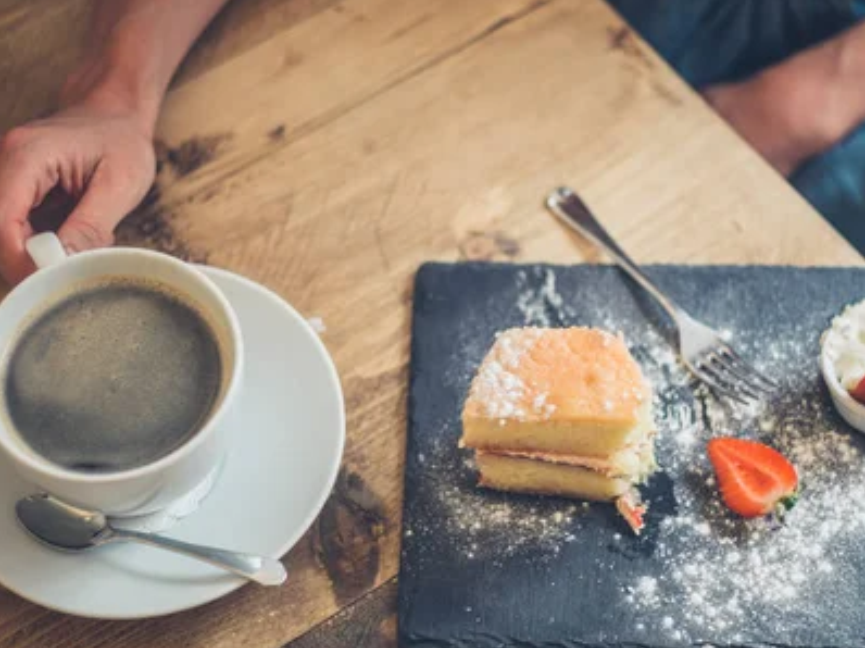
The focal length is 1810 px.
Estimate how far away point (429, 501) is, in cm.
74.0
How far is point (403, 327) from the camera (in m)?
0.784
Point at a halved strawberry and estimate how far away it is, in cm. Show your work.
Pixel: (753, 477)
Edge pixels: (709, 444), (792, 505)
Apparent span = sqrt((792 - 709)**2 + (505 - 444)**2) = 103 px
Actual span ~ 4.1 cm
Depth = focal length * actual span / apparent span = 1810 * 4.1 / 103 = 72.0 cm
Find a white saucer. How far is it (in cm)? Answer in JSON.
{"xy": [227, 516], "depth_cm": 72.4}
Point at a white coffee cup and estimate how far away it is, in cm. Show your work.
Pixel: (118, 481)
Edge pixels: (42, 235), (166, 507)
Apparent span = sqrt((166 - 42)**2 + (507 - 235)**2) = 299 px
Actual span ~ 11.5 cm
Depth = focal length * actual span / apparent span = 1810 * 11.5 / 299 = 69.6 cm
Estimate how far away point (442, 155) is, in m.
0.819
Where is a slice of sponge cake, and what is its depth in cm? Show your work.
Pixel: (561, 416)
Edge pixels: (470, 385), (653, 449)
Apparent span = sqrt((653 - 470)**2 + (449 - 385)**2) = 194 px
Actual span ~ 7.8 cm
Depth = focal length * actual span / apparent span = 1810 * 7.8 / 194 = 72.8 cm
